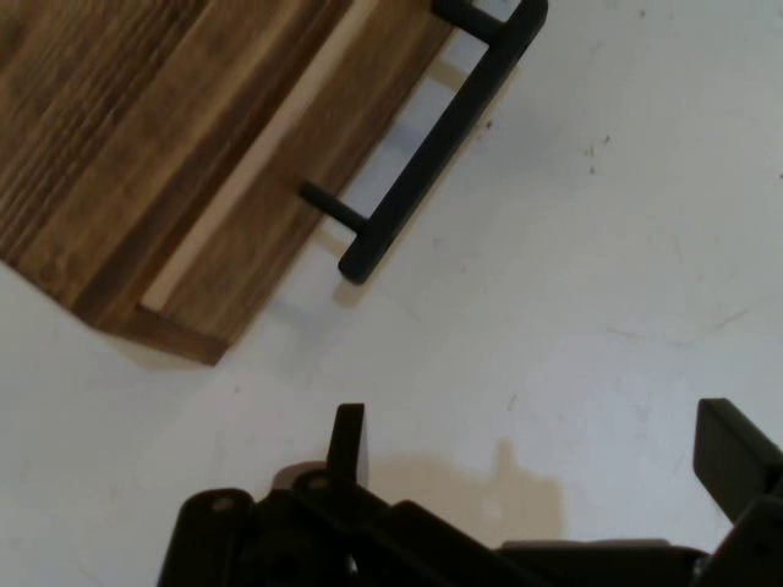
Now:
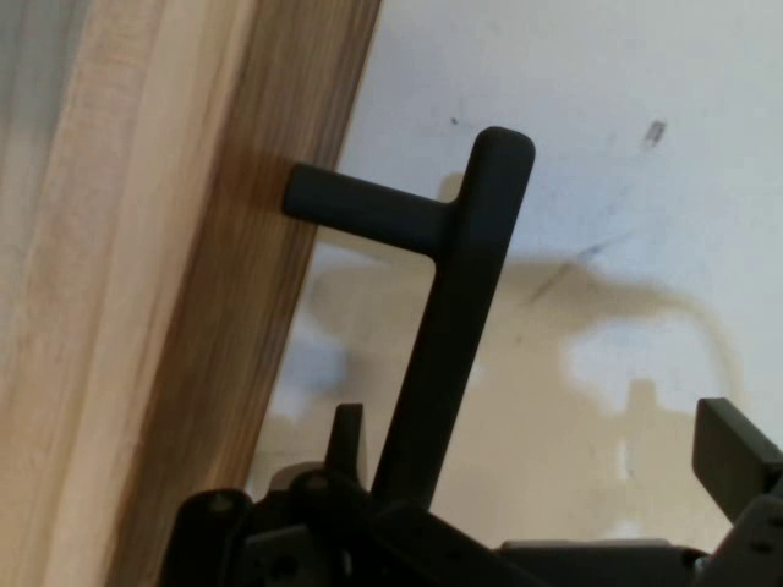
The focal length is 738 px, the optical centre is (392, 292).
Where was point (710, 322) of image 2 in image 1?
out of view
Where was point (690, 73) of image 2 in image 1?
out of view
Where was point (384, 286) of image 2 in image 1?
[717, 249]
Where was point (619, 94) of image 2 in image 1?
out of view
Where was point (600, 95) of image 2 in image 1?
out of view
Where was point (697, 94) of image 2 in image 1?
out of view
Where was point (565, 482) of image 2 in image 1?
out of view
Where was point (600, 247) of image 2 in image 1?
out of view
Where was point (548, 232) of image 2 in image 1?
out of view
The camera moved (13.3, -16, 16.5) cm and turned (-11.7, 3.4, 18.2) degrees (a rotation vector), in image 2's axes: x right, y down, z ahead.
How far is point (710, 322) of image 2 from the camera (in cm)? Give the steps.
In image 1: out of view, so can't triangulate
Estimated depth: about 23.9 cm
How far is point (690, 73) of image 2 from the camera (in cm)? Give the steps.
In image 1: out of view, so can't triangulate
Estimated depth: about 23.7 cm
